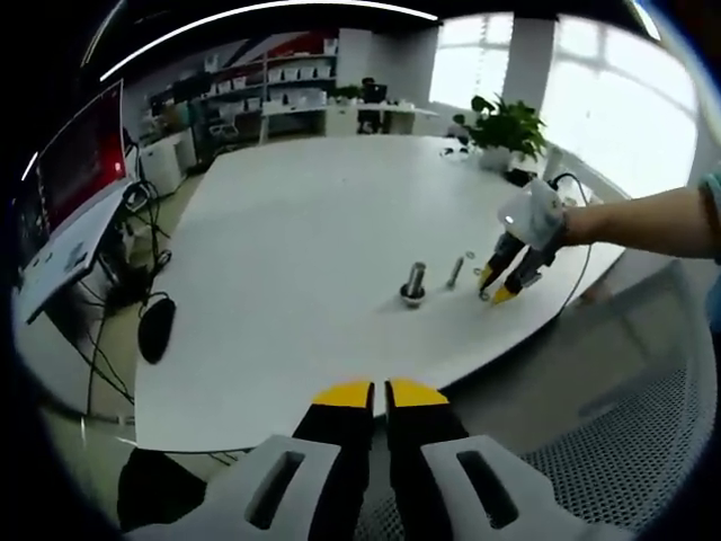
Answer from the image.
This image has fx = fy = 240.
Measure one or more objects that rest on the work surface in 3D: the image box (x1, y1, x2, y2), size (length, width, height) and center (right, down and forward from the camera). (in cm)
1. small metal bolt: [406, 261, 426, 298]; [1.7, 1.6, 6.6]; [7.3, 2.3, 32.1] cm

